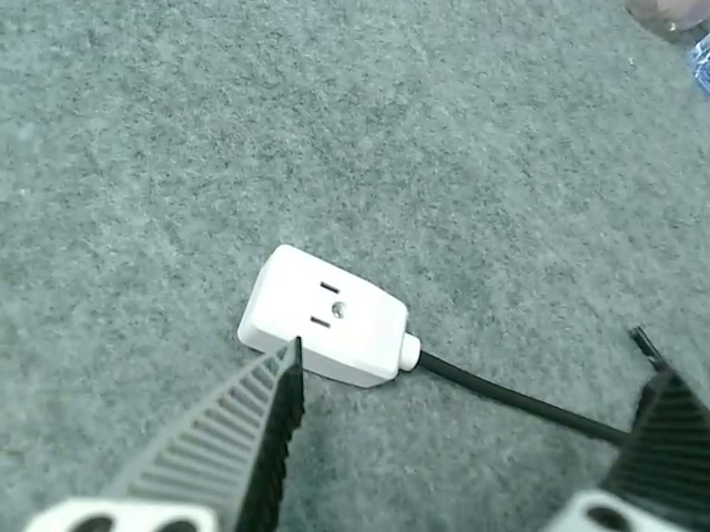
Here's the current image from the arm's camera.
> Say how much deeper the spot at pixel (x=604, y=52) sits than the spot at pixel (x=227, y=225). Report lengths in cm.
13.6
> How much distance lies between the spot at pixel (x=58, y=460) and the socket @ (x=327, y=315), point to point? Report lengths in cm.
8.0
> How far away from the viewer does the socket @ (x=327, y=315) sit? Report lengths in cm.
15.4
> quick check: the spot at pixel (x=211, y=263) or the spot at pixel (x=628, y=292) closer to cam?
spot at pixel (x=211, y=263)
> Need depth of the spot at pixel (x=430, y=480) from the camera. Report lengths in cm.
15.6
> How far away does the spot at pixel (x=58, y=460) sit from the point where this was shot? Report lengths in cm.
12.7
